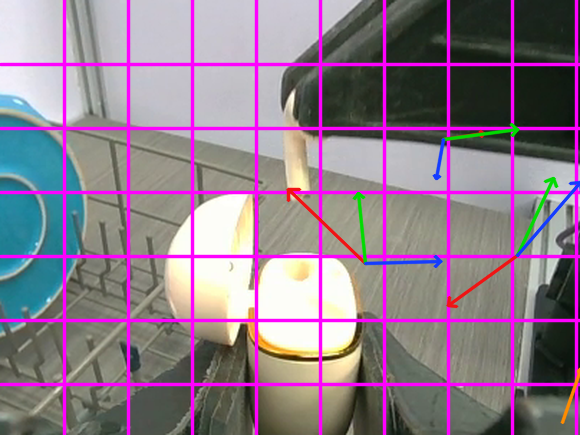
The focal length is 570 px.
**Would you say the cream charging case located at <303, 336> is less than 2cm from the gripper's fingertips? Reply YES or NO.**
NO.

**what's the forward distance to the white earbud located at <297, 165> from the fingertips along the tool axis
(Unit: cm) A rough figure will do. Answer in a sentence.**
The forward distance from the fingertips along the approach axis to the white earbud located at <297, 165> is 3cm.

